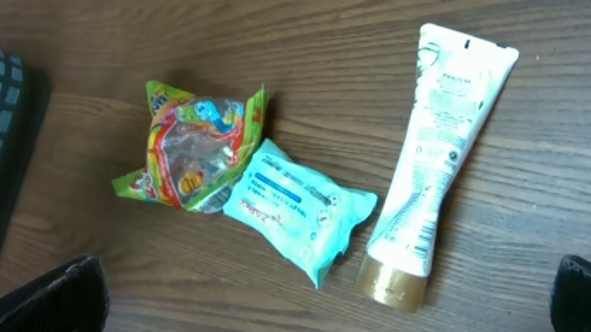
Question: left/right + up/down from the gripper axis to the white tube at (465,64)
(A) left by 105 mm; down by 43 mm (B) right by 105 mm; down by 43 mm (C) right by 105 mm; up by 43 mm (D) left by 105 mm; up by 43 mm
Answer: B

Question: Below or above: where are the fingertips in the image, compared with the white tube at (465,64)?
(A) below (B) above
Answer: A

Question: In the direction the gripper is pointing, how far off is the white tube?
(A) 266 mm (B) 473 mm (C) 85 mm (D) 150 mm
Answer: A

